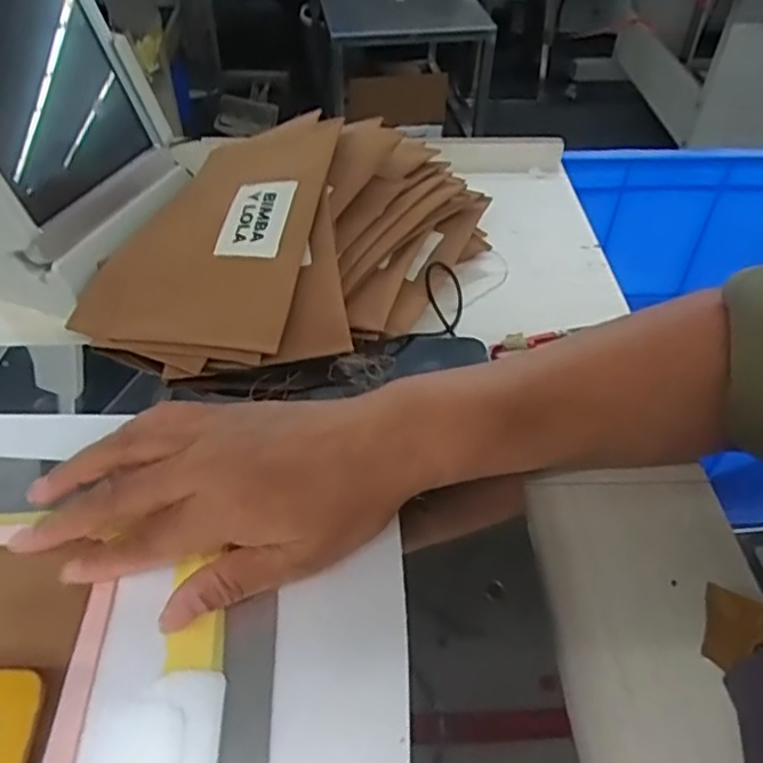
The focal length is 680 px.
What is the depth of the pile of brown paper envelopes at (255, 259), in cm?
46.1
